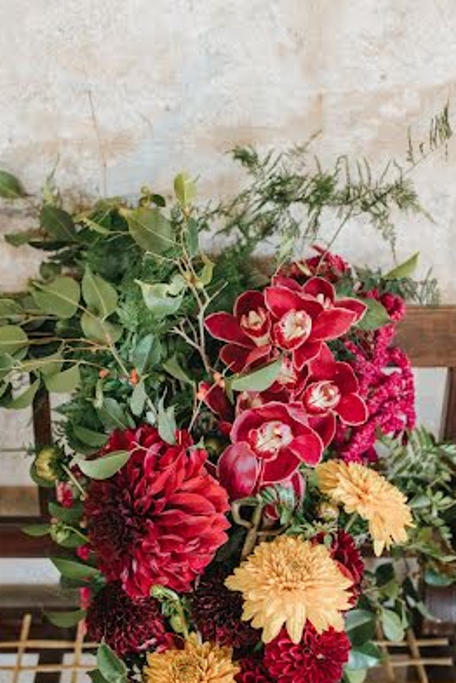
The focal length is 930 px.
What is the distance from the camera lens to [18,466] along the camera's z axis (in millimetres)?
1218

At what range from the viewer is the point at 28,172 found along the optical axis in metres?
1.08

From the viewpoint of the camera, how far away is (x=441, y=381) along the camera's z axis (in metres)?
1.19

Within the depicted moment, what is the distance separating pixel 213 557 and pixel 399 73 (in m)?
0.59

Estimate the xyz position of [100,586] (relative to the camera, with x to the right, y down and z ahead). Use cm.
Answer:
(-12, 23, 88)

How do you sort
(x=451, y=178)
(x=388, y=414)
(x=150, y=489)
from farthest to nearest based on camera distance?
1. (x=451, y=178)
2. (x=388, y=414)
3. (x=150, y=489)

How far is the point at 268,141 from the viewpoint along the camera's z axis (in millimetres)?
1075

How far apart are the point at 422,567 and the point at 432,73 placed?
559mm

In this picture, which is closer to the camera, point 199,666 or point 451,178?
point 199,666

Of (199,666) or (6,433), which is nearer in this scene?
(199,666)

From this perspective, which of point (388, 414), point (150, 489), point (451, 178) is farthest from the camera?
point (451, 178)

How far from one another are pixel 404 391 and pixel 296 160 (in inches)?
12.5

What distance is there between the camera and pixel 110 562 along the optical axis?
0.77 metres

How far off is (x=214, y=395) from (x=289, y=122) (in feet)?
1.26

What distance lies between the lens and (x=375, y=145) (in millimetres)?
1081

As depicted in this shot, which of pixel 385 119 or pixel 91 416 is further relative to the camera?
pixel 385 119

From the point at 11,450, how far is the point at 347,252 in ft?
1.53

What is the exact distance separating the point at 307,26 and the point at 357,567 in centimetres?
58

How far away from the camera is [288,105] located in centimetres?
106

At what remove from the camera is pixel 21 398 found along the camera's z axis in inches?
35.1

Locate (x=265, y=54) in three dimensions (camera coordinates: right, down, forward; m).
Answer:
(0.04, -0.32, 1.04)

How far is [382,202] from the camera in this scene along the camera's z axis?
1063 millimetres

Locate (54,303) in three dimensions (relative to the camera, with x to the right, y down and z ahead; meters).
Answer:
(-0.16, -0.03, 0.85)
